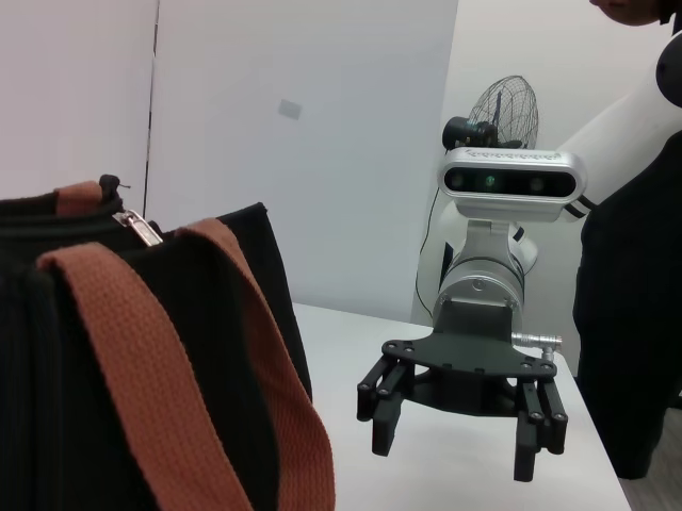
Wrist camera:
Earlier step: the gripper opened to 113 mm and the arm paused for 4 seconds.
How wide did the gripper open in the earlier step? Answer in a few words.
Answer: 113 mm
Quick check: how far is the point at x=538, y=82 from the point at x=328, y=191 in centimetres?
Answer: Approx. 144.5 centimeters
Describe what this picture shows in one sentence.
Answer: A black bag with reddish-brown straps sits in the foreground on a white surface, facing a white robot arm with a black gripper and a camera mounted on it, with a fan in the background.
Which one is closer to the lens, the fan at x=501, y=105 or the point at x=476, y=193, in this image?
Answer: The point at x=476, y=193
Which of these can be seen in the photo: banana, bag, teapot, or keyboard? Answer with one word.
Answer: Bag
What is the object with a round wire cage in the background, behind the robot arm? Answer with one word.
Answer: Fan
